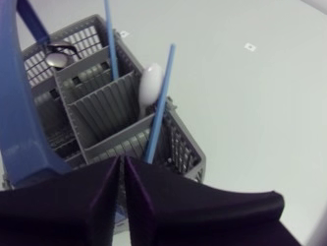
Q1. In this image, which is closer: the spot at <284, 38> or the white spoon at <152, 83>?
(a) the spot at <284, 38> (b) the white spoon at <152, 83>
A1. b

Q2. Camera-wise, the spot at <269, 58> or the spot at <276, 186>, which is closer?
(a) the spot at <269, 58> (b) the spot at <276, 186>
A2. b

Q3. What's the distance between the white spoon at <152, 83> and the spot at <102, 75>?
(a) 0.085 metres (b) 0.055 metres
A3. a

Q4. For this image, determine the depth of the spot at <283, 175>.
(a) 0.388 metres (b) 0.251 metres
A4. b

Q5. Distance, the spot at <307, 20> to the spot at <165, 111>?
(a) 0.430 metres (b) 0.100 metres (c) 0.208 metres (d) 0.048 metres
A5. a

